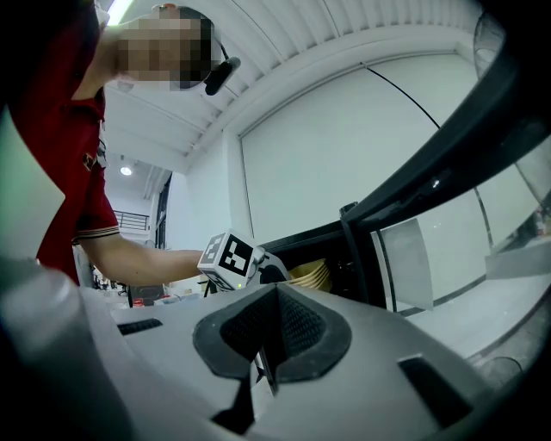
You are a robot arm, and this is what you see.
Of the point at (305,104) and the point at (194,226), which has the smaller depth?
the point at (305,104)
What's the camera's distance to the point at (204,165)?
1.62 m
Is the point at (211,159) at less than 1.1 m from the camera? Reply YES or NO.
NO
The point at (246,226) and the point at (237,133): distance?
1.30 m
